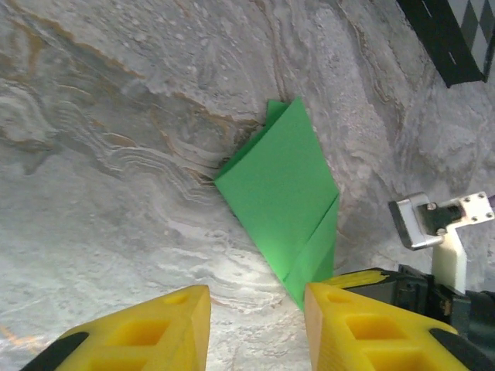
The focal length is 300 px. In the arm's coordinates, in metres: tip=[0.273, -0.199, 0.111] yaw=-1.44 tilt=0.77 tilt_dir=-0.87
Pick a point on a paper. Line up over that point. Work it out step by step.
Paper: at (281, 194)
Where the gripper would land: (145, 240)
Error right in the picture ≈ 0.100 m
Error up in the picture ≈ 0.021 m
Picture right, in the arm's axes = (cos(yaw), sin(yaw)) = (cos(-1.44), sin(-1.44)) = (0.130, -0.991)
Picture up, in the arm's axes = (-sin(yaw), cos(yaw)) = (0.991, 0.130)
Move = error right * picture right + error up * picture up = 0.100 * (0.130, -0.991) + 0.021 * (0.991, 0.130) = (0.034, -0.096) m
Target = tip + move = (0.273, -0.199) + (0.034, -0.096) = (0.307, -0.295) m
Length of the move = sqrt(0.034^2 + (-0.096)^2) = 0.102 m
Lined up already (within 0.02 m)? 0.102 >= 0.02, so no
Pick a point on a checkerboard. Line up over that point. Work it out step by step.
Checkerboard: at (456, 39)
Where the gripper would land: (145, 240)
Error right in the picture ≈ 0.323 m
Error up in the picture ≈ 0.179 m
Picture right, in the arm's axes = (cos(yaw), sin(yaw)) = (cos(-1.44), sin(-1.44)) = (0.130, -0.991)
Picture up, in the arm's axes = (-sin(yaw), cos(yaw)) = (0.991, 0.130)
Move = error right * picture right + error up * picture up = 0.323 * (0.130, -0.991) + 0.179 * (0.991, 0.130) = (0.219, -0.297) m
Target = tip + move = (0.273, -0.199) + (0.219, -0.297) = (0.492, -0.496) m
Length of the move = sqrt(0.219^2 + (-0.297)^2) = 0.369 m
Lined up already (within 0.02 m)? 0.369 >= 0.02, so no
